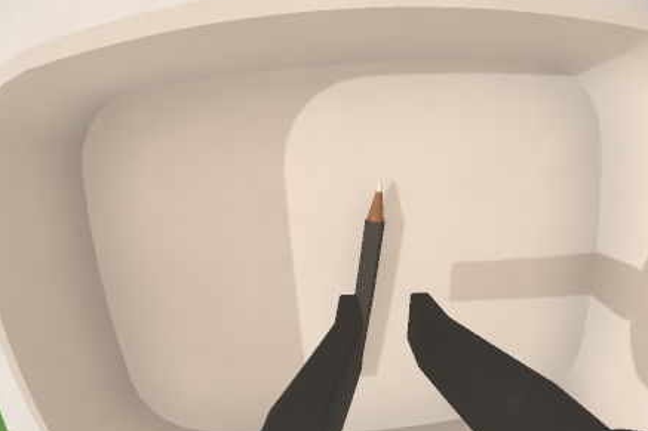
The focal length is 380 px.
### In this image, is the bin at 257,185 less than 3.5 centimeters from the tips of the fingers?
no

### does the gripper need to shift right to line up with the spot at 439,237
yes

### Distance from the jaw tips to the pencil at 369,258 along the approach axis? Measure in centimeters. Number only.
2.7

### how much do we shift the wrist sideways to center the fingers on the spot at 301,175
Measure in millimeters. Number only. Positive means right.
-31

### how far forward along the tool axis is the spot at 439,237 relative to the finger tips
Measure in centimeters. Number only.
3.4

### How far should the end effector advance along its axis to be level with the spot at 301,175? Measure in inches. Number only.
1.4

